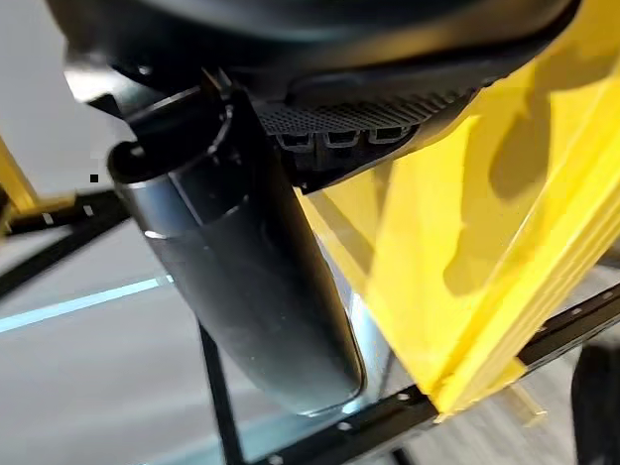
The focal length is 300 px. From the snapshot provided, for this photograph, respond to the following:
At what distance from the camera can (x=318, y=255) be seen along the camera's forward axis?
0.066m

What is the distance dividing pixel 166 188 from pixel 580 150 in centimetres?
14.3

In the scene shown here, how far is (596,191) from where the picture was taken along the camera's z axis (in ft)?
0.360

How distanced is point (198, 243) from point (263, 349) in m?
0.030

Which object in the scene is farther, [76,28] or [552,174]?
[552,174]

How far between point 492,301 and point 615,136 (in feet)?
0.319

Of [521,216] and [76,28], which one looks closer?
[76,28]

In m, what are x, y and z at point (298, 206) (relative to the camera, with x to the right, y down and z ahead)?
(-0.002, -0.005, 0.061)

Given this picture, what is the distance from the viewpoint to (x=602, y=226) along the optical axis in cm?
12.1

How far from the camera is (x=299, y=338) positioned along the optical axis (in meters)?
0.066

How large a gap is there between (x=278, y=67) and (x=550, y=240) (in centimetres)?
14.2

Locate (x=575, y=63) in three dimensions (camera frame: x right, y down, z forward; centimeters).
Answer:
(9.7, -6.1, 10.7)

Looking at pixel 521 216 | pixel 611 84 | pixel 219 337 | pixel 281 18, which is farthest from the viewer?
pixel 521 216

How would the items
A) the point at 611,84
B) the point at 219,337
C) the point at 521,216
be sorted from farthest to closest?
1. the point at 521,216
2. the point at 611,84
3. the point at 219,337

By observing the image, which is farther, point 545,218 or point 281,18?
point 545,218

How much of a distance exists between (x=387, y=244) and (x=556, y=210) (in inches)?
5.48

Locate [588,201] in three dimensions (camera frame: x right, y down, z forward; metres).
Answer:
(0.107, -0.012, 0.113)

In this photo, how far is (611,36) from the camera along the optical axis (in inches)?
3.77

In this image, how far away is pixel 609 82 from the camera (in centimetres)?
9.9

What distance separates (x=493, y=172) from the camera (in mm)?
147

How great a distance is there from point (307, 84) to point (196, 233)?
29 mm

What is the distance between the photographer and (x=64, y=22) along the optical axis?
3.9 cm

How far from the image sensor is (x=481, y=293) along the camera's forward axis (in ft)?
0.564
